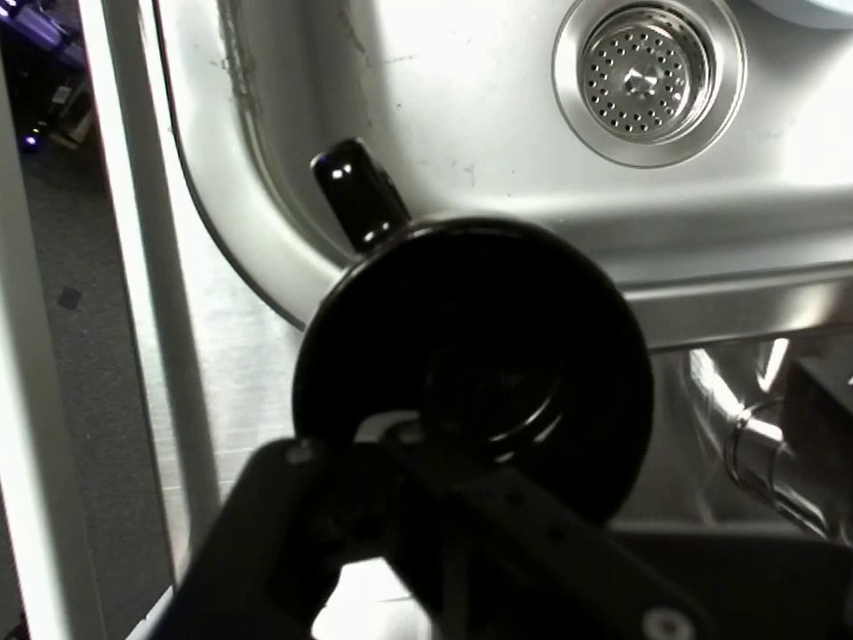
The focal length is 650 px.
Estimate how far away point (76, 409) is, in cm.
119.5
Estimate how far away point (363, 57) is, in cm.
40.0
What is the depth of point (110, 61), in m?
0.27
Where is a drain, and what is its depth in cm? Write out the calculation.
Pixel: (649, 63)
Endpoints: (555, 83), (744, 83)
Size in the image = 744 - 555 = 189 px
Physical size ~ 12.1 cm
Depth = focal length * physical size / size in the image = 650 * 12.1 / 189 = 41.6 cm
